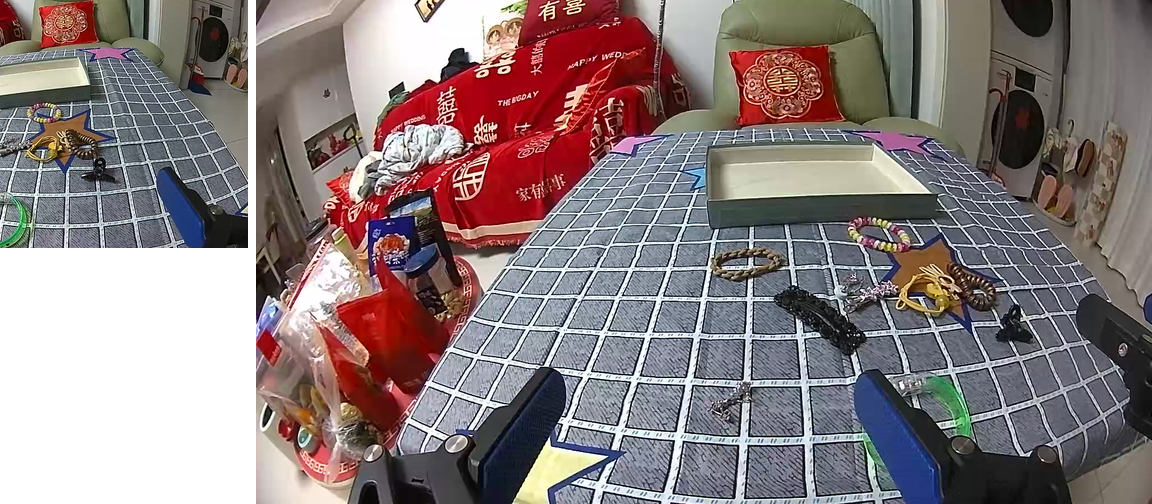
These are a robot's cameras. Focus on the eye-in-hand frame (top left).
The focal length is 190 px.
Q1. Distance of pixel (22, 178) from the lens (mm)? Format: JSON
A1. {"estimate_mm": 229}

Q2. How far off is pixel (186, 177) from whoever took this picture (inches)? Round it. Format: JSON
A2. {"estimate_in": 11}

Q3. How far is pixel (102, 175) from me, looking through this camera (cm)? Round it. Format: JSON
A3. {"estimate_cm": 25}

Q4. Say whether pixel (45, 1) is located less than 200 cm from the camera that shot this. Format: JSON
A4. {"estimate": true}

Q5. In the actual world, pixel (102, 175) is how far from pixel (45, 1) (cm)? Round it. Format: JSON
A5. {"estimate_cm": 154}

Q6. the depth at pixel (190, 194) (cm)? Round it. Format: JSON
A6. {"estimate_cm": 9}

